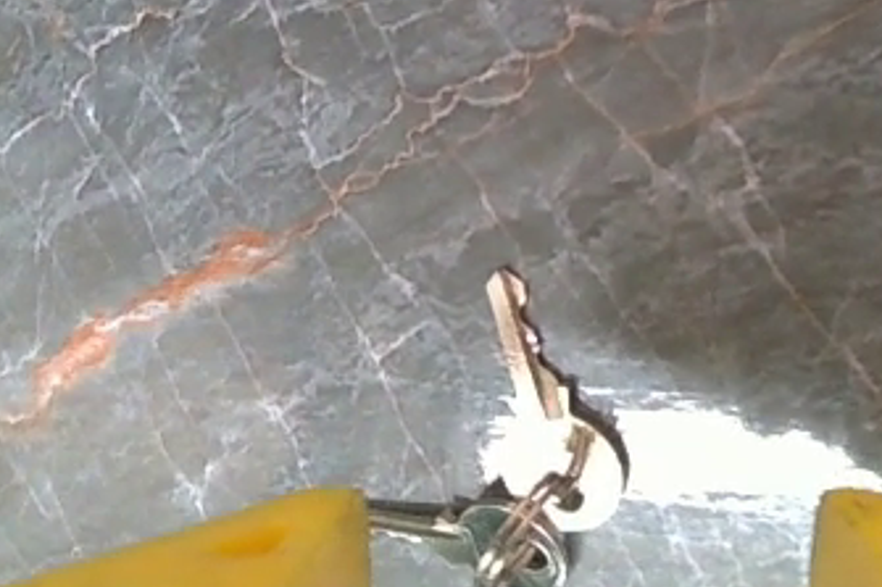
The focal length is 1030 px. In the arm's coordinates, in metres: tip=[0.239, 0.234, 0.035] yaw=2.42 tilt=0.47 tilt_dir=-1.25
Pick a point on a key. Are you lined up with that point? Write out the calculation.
Key: pixel (559, 435)
Spot straight below the gripper: (669, 435)
Offset right in the picture ≈ -0.013 m
Offset up in the picture ≈ -0.003 m
Picture right, in the arm's axes = (cos(yaw), sin(yaw)) = (cos(2.42), sin(2.42)) = (-0.751, 0.661)
Picture up, in the arm's axes = (-sin(yaw), cos(yaw)) = (-0.661, -0.751)
Move = offset right · picture right + offset up · picture up = -0.013 · (-0.751, 0.661) + (-0.003) · (-0.661, -0.751) = (0.012, -0.006) m
New position = tip + move = (0.239, 0.234) + (0.012, -0.006) = (0.251, 0.228) m
Length of the move = √(0.012² + (-0.006)²) = 0.013 m
Lined up (within 0.02 m)? 0.013 < 0.02, so yes
